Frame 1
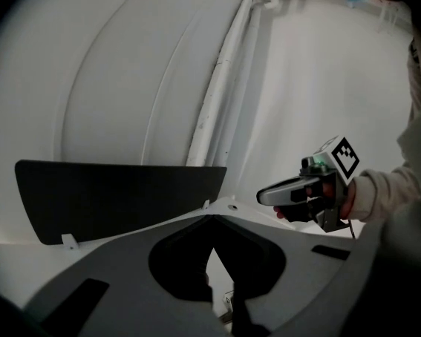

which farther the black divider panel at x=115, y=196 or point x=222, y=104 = Point x=222, y=104.
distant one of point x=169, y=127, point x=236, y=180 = Point x=236, y=180.
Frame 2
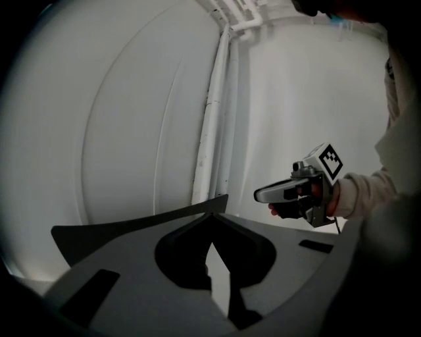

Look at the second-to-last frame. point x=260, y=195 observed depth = 0.185 metres.
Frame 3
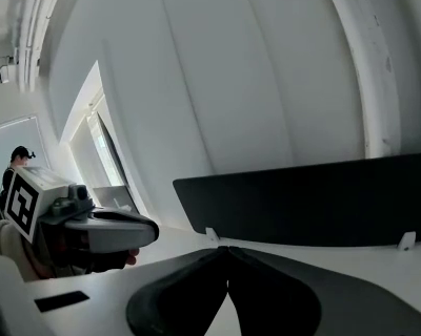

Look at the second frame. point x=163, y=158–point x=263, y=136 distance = 0.795 metres.
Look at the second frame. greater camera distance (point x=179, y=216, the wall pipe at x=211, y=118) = The wall pipe at x=211, y=118.
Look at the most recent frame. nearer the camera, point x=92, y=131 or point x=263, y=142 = Point x=263, y=142.
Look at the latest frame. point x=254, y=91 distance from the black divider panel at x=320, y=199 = 0.334 metres.
